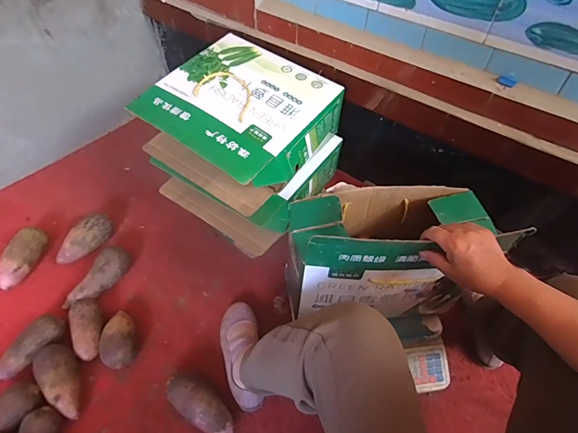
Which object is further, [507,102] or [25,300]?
[25,300]

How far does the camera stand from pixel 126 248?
102.5 cm

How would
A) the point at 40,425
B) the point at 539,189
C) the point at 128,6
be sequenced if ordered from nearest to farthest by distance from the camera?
the point at 40,425 < the point at 539,189 < the point at 128,6

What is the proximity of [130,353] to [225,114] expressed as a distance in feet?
1.803

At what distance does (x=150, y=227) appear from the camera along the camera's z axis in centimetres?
107.2

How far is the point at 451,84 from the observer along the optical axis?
2.631 ft

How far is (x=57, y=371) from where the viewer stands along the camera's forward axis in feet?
2.475

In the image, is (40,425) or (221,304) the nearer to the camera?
(40,425)

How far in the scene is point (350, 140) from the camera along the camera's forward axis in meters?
1.086

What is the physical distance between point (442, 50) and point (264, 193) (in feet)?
1.649

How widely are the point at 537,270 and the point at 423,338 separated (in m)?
0.379

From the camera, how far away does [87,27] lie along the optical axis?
1095 millimetres

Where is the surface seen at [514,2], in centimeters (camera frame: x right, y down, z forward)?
(42.0, -39.8, 69.4)

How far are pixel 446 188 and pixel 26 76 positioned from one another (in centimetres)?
110.9

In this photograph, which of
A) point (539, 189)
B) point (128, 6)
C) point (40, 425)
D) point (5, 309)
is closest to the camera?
point (40, 425)

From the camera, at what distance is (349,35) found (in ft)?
2.929

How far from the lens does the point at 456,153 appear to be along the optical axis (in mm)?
902

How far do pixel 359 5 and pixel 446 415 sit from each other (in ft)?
3.020

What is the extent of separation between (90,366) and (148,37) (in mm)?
1043

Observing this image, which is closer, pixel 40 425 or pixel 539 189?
pixel 40 425

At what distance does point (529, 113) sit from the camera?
0.743m

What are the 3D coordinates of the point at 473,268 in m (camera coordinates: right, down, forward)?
(0.240, 0.067, 0.486)

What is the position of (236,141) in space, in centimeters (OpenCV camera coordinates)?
(-10.6, -15.1, 75.3)
